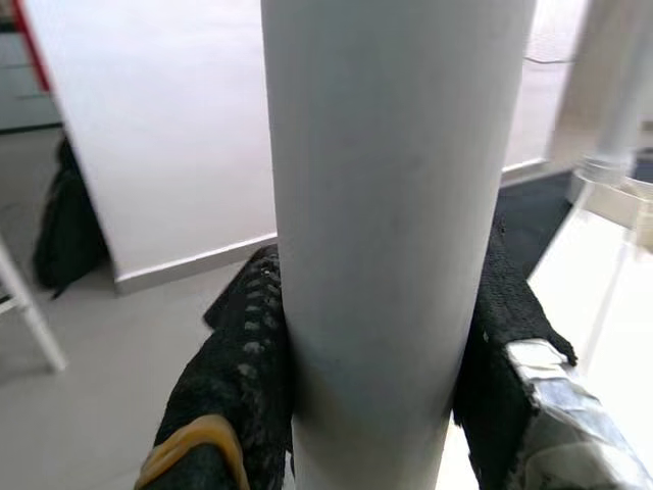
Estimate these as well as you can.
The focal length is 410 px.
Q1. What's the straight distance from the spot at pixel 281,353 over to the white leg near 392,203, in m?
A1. 0.032 m

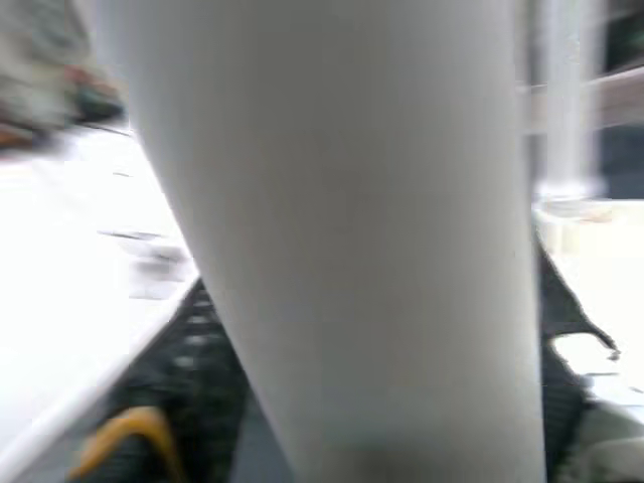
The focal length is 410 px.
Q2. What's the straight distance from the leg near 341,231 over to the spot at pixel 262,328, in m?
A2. 0.021 m

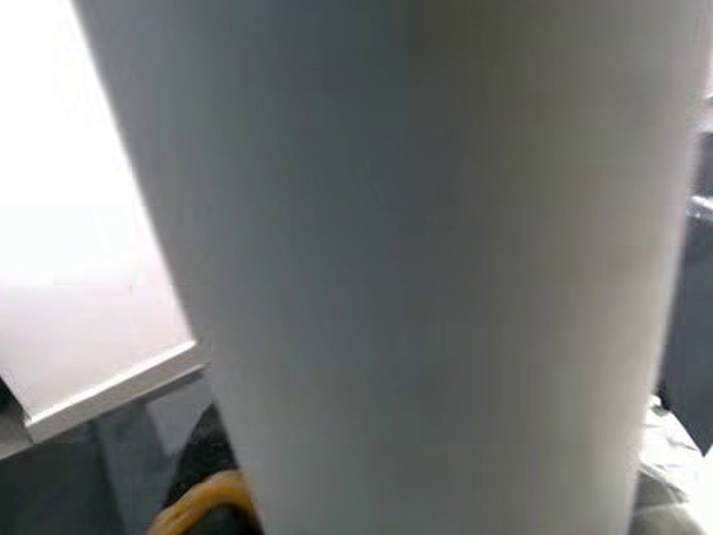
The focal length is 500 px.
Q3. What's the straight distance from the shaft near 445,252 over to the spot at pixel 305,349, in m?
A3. 0.018 m

